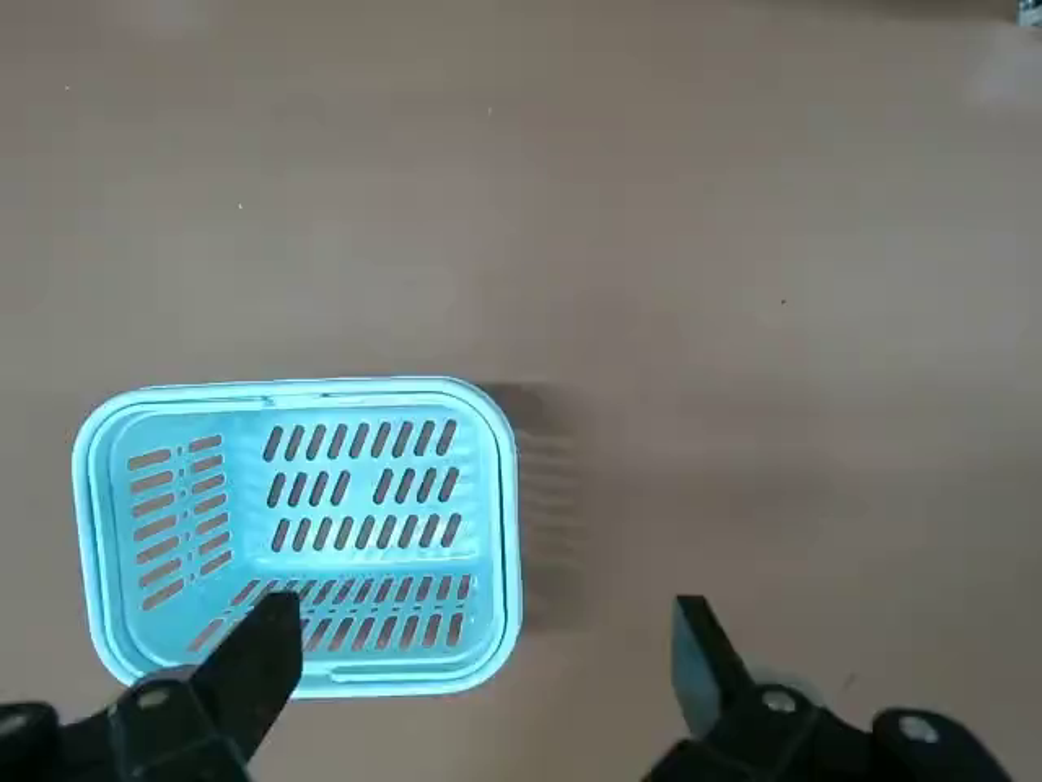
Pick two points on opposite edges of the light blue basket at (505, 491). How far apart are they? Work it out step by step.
Physical size ~ 32.3 cm
Edge pixels: (80, 546), (518, 533)
Size in the image = sqrt((518 - 80)**2 + (546 - 533)**2) = 438 px
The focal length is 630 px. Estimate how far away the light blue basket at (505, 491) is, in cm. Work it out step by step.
Distance from the camera = focal length * physical size / size in the image = 630 * 32.3 / 438 = 46.5 cm
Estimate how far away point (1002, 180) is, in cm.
59.6
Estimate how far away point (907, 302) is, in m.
0.609
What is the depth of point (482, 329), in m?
0.619
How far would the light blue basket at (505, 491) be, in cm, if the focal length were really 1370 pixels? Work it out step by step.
Distance from the camera = focal length * physical size / size in the image = 1370 * 32.3 / 438 = 101.0 cm
